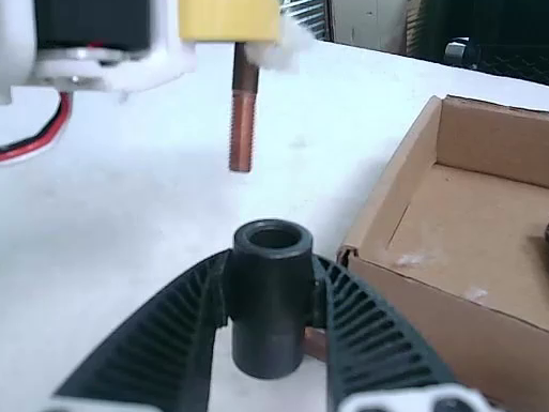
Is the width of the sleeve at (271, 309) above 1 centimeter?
yes
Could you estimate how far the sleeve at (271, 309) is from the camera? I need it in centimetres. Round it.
11 centimeters
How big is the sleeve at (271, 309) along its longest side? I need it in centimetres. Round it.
4 centimeters
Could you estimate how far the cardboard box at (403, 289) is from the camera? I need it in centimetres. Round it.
15 centimeters
